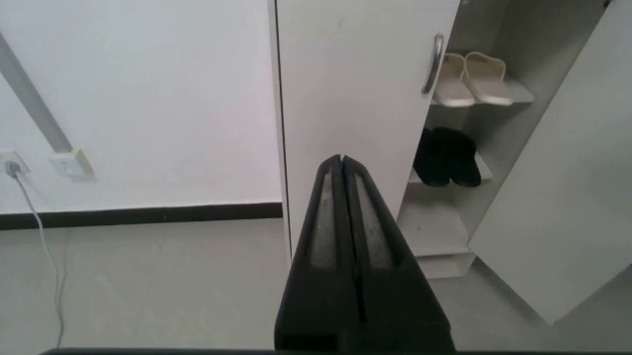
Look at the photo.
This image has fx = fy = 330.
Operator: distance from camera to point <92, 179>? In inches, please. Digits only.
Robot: 36.6
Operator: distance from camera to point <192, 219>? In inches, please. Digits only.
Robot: 41.7
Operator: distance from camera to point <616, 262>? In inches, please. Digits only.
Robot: 22.3
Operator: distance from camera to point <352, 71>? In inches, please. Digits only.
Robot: 18.6
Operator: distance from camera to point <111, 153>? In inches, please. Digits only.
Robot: 34.3
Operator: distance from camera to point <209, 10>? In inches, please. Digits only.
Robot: 25.8
